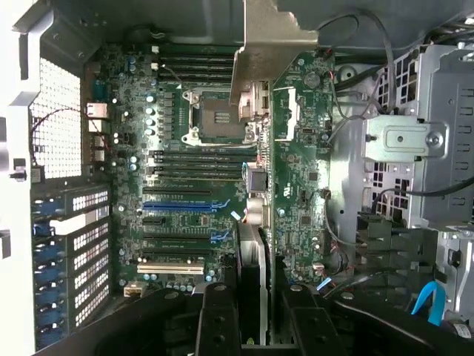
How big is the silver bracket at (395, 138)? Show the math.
Real size: about 8.7 cm
Opposite edges: (366, 137), (445, 140)
Size in the image = sqrt((445 - 366)^2 + (140 - 137)^2) = 79 px
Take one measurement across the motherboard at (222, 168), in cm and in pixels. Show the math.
Real size: about 29.6 cm
Opposite edges: (100, 167), (328, 170)
Size in the image = sqrt((328 - 100)^2 + (170 - 167)^2) = 228 px
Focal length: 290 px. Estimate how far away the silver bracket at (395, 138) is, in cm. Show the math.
Distance = focal length * real size / size in the image = 290 * 8.7 / 79 = 31.9 cm
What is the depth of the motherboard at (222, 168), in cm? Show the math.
Distance = focal length * real size / size in the image = 290 * 29.6 / 228 = 37.6 cm
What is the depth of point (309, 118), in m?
0.379
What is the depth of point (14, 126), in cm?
22.6
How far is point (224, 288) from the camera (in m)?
0.108
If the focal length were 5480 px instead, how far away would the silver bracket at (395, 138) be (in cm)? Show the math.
Distance = focal length * real size / size in the image = 5480 * 8.7 / 79 = 603.5 cm
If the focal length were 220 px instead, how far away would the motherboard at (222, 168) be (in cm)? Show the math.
Distance = focal length * real size / size in the image = 220 * 29.6 / 228 = 28.6 cm
